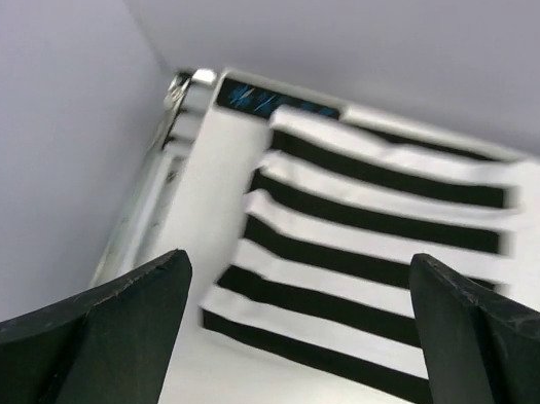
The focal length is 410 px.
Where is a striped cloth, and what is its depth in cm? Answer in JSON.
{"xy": [346, 202], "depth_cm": 31.0}
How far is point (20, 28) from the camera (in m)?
0.21
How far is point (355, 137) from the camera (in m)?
0.32
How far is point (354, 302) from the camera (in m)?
0.29
